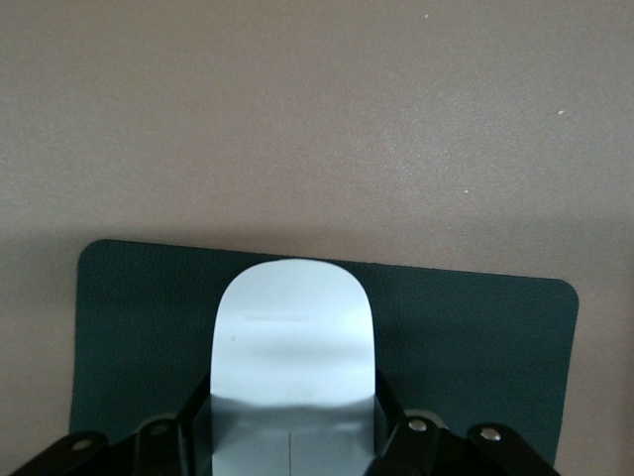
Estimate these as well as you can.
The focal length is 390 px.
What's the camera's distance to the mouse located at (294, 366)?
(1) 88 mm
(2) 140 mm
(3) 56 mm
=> (2) 140 mm
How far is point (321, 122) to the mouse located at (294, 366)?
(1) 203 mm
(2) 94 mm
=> (2) 94 mm
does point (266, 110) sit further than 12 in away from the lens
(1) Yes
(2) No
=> (2) No
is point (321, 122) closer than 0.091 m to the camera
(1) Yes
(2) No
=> (2) No
